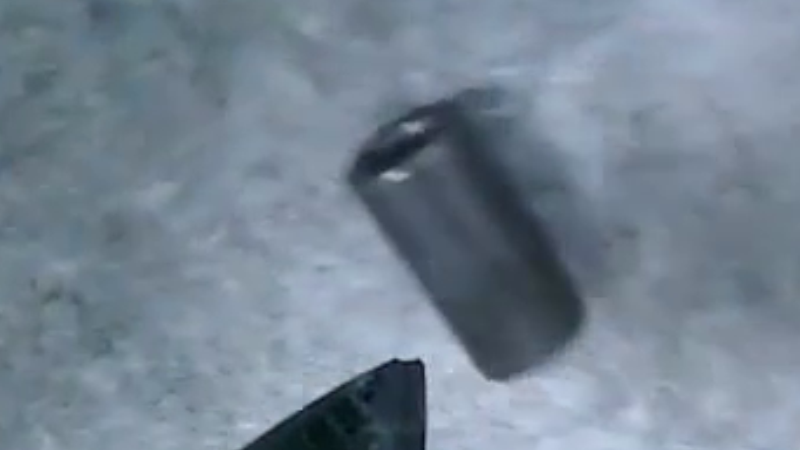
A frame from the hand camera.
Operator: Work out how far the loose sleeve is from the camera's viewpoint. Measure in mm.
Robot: 130
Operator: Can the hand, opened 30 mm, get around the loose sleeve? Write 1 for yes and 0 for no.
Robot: 1
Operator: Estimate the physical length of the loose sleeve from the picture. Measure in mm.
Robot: 37
